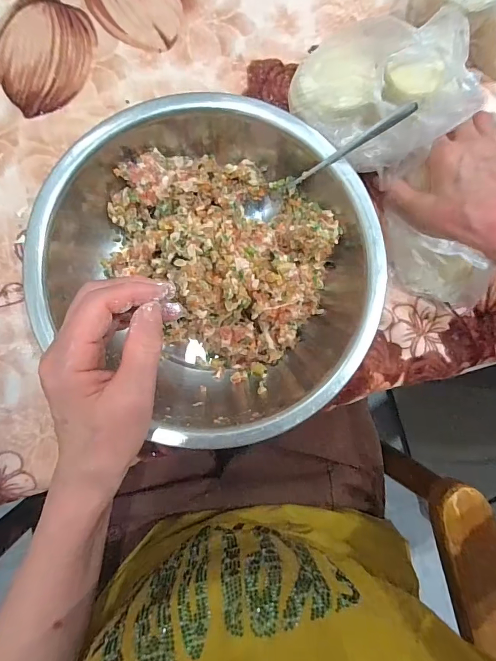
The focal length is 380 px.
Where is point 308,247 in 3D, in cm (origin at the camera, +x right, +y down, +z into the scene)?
(5.3, -7.3, 32.8)

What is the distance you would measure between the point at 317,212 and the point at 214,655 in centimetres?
32.6

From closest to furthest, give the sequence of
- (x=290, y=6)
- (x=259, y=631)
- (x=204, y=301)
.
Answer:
(x=259, y=631)
(x=204, y=301)
(x=290, y=6)

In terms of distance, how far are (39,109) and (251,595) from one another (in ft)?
1.511

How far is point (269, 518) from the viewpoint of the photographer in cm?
39.1

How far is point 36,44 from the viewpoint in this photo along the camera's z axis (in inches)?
14.94

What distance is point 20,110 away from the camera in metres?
0.371

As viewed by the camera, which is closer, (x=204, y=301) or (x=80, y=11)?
(x=204, y=301)

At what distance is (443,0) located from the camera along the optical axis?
0.350m

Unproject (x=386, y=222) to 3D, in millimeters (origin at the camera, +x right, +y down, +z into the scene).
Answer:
(137, -108, 370)

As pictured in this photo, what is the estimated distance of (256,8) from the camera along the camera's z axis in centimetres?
39.6

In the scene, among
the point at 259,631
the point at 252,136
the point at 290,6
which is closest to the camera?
the point at 259,631

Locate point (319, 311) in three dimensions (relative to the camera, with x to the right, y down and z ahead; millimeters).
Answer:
(67, -18, 357)

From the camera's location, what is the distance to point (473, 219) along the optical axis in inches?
11.79

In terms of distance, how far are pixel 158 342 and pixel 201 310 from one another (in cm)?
9.5

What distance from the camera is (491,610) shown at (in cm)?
33.8

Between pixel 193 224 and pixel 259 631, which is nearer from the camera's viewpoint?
pixel 259 631

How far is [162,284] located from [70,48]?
0.320m

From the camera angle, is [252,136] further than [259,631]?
Yes

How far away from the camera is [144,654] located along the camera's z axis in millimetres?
224

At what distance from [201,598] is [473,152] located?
39.1 centimetres

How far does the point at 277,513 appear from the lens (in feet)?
1.301

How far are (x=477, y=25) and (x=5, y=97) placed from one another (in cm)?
48.3
